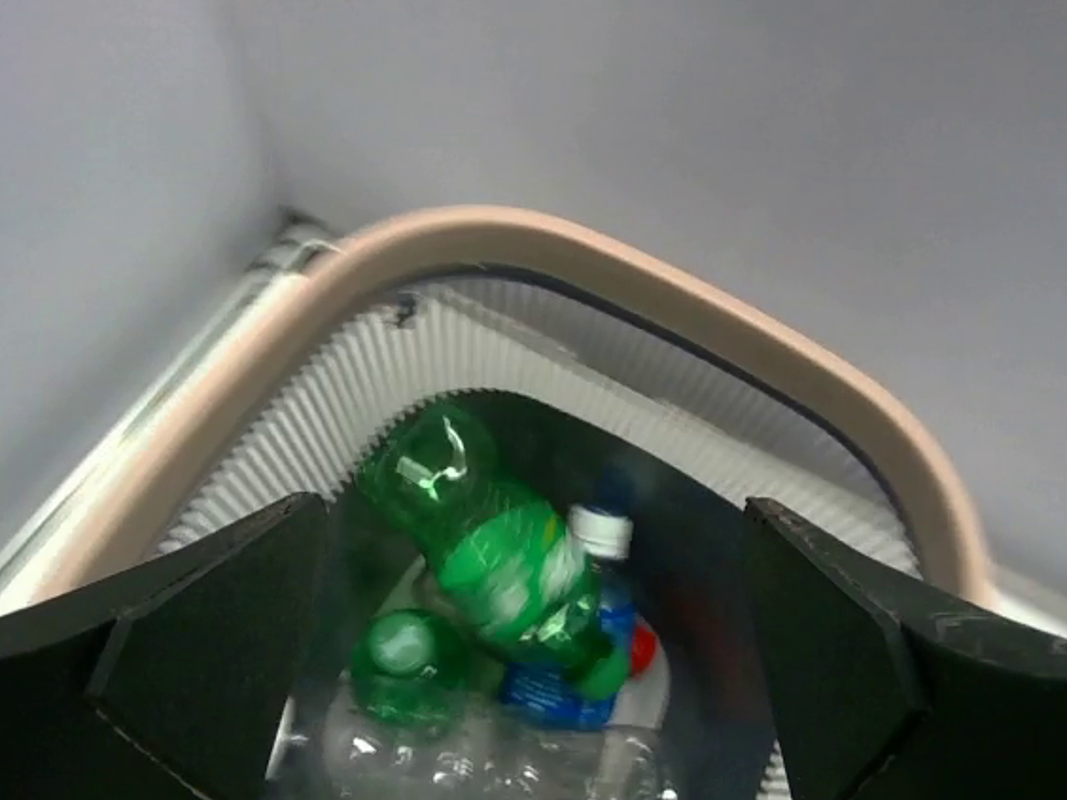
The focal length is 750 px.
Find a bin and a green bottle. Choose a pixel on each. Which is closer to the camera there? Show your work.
Bin: pixel (594, 354), depth ≈ 31.4 cm
Green bottle: pixel (506, 560), depth ≈ 35.0 cm
Depths: 31.4 < 35.0
Closer to the camera: bin
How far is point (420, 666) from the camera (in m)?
0.336
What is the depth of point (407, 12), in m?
0.421
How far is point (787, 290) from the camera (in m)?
0.461
